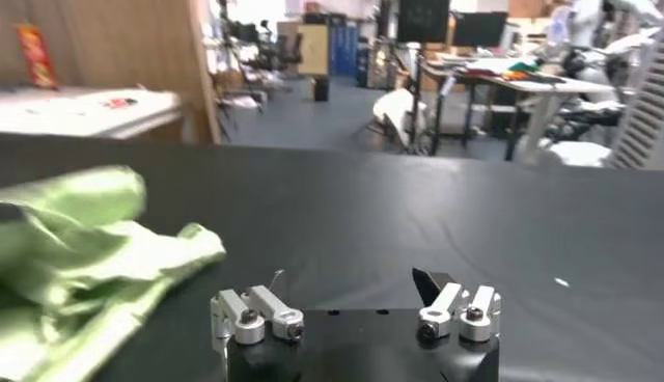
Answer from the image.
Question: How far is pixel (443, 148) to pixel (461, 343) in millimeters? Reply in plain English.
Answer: Straight-line distance, pixel (443, 148) to pixel (461, 343): 3151mm.

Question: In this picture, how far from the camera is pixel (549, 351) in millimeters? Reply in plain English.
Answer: The camera sees pixel (549, 351) at a depth of 235mm.

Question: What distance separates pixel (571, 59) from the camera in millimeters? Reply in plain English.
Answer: The distance from the camera to pixel (571, 59) comes out to 2163mm.

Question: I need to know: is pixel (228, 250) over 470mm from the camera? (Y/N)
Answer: N

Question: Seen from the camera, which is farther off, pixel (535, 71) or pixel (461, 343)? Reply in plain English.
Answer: From the camera's viewpoint, the farther of pixel (535, 71) and pixel (461, 343) is pixel (535, 71).

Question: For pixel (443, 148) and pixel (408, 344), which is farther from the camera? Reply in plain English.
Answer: As for pixel (443, 148) and pixel (408, 344), the farther away is pixel (443, 148).

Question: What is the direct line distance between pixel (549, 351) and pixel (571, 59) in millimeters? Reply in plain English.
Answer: Taking depth into account, pixel (549, 351) and pixel (571, 59) are 2560mm apart.

